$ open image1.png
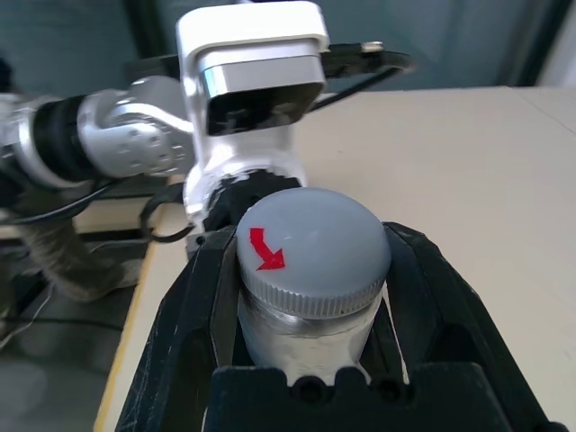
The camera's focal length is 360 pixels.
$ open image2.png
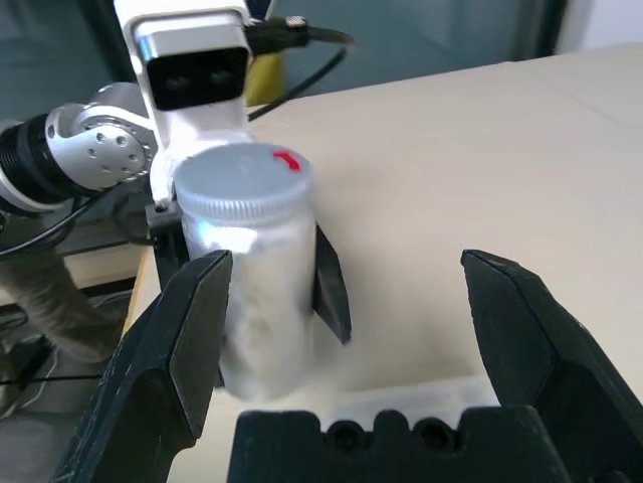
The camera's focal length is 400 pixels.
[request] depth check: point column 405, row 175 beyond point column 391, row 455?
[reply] Yes
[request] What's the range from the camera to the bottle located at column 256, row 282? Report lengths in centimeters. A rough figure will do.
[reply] Around 14 cm
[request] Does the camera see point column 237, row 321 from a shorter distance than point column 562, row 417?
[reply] No
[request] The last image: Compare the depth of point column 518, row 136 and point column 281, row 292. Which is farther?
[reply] Point column 518, row 136
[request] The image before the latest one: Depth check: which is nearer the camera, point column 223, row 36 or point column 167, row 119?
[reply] Point column 223, row 36
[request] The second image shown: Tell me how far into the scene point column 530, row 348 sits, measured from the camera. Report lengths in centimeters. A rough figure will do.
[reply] Around 8 cm
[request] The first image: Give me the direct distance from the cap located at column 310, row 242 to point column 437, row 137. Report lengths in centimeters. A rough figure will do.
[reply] Around 50 cm
